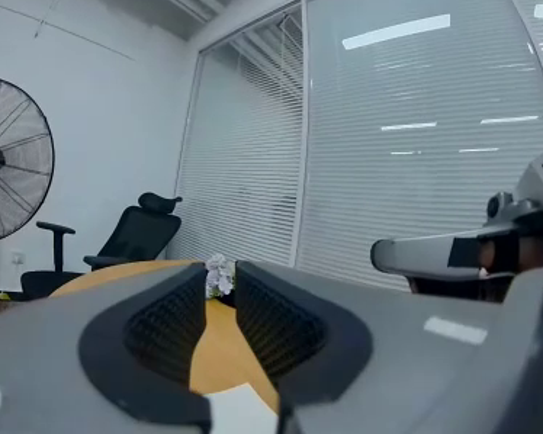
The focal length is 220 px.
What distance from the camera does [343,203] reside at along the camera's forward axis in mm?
981

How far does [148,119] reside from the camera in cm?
152.4

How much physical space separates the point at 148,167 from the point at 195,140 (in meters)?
0.479

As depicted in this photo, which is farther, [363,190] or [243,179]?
[243,179]

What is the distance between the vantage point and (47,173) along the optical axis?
2.205 feet

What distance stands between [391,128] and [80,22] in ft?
7.296

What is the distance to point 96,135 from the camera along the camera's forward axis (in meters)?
1.197

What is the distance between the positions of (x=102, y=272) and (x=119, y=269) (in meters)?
0.075

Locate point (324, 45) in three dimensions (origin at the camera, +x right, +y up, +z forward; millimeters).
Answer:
(343, 903, 971)

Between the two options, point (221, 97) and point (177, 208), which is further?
point (177, 208)

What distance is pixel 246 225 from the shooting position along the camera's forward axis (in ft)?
4.198

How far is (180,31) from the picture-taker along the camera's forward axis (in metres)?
1.572

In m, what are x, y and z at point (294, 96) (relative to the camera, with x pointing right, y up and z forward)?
(0.150, 0.654, 1.101)

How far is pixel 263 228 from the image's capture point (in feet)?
3.969

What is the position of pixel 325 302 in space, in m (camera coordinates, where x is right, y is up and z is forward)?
(0.019, -0.030, 0.080)

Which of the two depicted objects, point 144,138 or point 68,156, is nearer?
point 68,156

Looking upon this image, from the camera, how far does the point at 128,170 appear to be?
57.81 inches

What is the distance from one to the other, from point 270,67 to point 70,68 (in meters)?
1.491

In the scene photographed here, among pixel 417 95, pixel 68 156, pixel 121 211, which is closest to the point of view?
pixel 417 95

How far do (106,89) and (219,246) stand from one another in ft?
4.870

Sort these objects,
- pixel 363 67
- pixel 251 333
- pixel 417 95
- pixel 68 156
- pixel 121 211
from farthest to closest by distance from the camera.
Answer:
1. pixel 121 211
2. pixel 68 156
3. pixel 363 67
4. pixel 417 95
5. pixel 251 333

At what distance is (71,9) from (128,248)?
75.81 inches

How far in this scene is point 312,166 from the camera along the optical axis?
3.450ft
